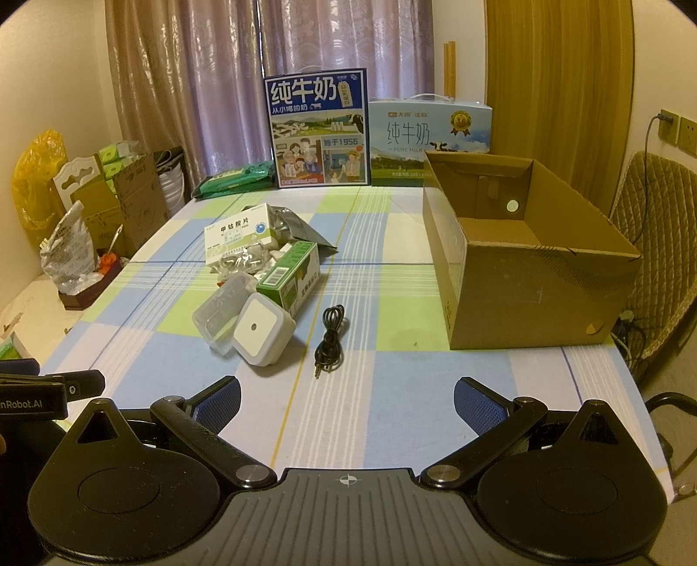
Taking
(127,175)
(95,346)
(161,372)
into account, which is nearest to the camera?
(161,372)

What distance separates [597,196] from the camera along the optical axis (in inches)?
30.24

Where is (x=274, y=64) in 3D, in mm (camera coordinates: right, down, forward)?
(-356, -1159, 1255)

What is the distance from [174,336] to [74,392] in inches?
9.20

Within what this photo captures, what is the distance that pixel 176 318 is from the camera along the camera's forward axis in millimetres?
406

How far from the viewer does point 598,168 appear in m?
0.711

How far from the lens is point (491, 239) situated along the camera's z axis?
1.682ft

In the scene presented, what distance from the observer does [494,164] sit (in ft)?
1.637

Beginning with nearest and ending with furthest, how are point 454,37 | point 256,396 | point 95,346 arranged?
1. point 256,396
2. point 95,346
3. point 454,37

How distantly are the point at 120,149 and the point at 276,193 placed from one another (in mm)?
1072

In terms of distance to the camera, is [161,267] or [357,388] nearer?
[357,388]

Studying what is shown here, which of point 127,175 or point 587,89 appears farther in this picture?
point 127,175

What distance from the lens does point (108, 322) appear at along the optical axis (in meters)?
0.404

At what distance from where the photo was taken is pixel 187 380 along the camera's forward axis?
32.1 cm

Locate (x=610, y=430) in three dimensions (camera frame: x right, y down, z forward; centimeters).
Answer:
(7.0, 3.4, 6.0)

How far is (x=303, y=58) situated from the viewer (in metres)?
1.252

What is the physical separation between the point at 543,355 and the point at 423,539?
1.131 feet

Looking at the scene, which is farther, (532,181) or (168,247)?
(168,247)

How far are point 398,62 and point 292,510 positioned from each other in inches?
65.27

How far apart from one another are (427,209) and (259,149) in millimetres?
1370

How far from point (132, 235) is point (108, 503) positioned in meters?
1.399

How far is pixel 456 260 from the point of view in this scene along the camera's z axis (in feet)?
0.986

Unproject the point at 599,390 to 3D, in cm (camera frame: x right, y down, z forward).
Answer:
(27.3, 9.6, 26.6)
